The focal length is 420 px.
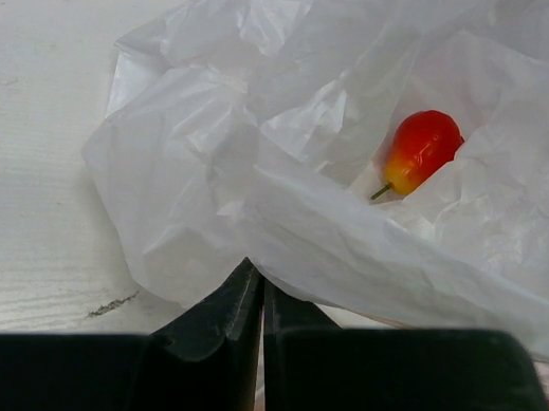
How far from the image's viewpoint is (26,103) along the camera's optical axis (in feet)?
0.84

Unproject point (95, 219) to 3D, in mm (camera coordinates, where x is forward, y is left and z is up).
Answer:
(250, 108, -8)

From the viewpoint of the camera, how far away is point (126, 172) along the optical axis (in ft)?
0.79

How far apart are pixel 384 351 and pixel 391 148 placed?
13.28 inches

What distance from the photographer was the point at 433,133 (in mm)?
330

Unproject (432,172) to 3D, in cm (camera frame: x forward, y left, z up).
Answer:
(32.5, -12.4, 2.6)

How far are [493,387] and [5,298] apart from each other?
243 millimetres

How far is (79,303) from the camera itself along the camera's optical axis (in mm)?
228

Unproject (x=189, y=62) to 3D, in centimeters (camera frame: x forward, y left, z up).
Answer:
(27.9, 5.6, 9.5)

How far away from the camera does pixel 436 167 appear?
1.065 feet

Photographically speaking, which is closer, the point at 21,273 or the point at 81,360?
the point at 81,360

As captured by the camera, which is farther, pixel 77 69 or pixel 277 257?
pixel 77 69

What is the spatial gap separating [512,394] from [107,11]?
35.2 centimetres

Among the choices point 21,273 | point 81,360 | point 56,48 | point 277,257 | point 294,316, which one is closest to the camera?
point 81,360

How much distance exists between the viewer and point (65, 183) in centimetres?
25.0

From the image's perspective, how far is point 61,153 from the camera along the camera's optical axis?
0.26m

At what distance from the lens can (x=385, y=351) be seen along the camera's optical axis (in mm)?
33

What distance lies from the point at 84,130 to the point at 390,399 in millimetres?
279

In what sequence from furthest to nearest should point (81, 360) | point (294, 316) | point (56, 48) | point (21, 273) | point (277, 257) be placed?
point (56, 48)
point (21, 273)
point (277, 257)
point (294, 316)
point (81, 360)

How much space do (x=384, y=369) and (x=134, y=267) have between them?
22.0 centimetres

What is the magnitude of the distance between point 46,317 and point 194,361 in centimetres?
21.4

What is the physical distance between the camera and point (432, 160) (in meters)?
0.33

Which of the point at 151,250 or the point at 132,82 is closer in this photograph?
the point at 151,250
